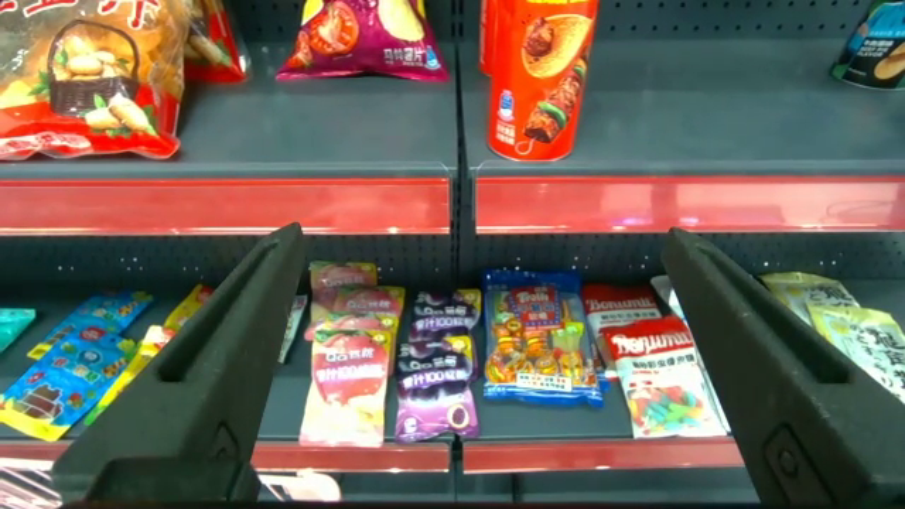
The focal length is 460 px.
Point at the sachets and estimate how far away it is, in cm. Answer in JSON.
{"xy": [424, 361], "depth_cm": 68.1}
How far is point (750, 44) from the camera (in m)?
0.538
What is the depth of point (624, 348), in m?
0.667
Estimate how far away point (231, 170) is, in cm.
32.7
